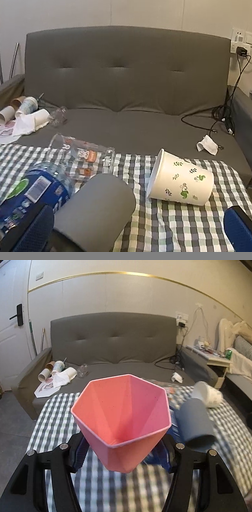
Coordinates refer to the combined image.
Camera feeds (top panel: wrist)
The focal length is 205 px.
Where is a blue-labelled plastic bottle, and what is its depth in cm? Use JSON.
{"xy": [37, 192], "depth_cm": 20.8}
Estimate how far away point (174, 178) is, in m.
0.26
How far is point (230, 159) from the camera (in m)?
0.75
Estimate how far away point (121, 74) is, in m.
1.00
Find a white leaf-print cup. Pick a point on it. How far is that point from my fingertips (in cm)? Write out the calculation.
Where the fingertips would meet: at (141, 202), depth ~ 12.9 cm
White leaf-print cup: at (181, 179), depth ~ 25.7 cm
Ahead = object depth - fingertip depth = 25.7 - 12.9 = 12.8 cm
Right of the fingertips ~ 5.2 cm
Down from the fingertips ~ 0.6 cm
Distance = sqrt(ahead**2 + right**2 + down**2) = sqrt(12.8**2 + 5.2**2 + 0.6**2) = 13.8 cm
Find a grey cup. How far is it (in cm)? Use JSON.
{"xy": [93, 218], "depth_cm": 18.7}
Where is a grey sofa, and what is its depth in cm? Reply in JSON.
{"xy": [126, 79], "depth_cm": 101.4}
